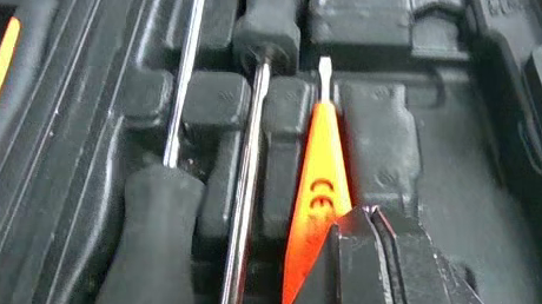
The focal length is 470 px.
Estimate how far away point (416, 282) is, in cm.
6.6
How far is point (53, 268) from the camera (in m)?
0.10
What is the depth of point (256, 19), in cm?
14.1
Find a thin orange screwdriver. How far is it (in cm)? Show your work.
Pixel: (314, 192)
Edge pixels: (297, 190), (350, 199)
Apparent size = √((350 - 297)² + (199 - 190)²) = 54 px
Real size ≈ 1.3 cm
Depth = focal length · real size / apparent size = 470 · 1.3 / 54 = 11.3 cm
